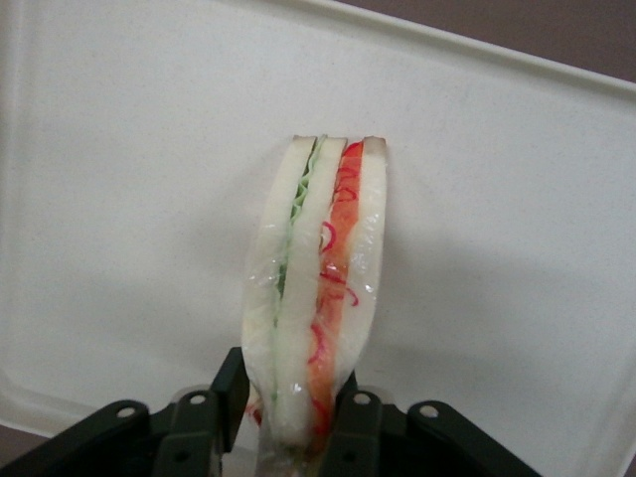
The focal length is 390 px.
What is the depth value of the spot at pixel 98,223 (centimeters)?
Looks like 21.1 cm.
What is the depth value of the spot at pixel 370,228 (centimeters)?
Looks like 14.7 cm.
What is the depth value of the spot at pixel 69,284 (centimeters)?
Looks like 21.9 cm.
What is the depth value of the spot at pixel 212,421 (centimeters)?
Looks like 10.6 cm.
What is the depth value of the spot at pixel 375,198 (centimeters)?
Looks like 15.6 cm.
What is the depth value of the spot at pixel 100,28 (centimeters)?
Looks like 19.0 cm.
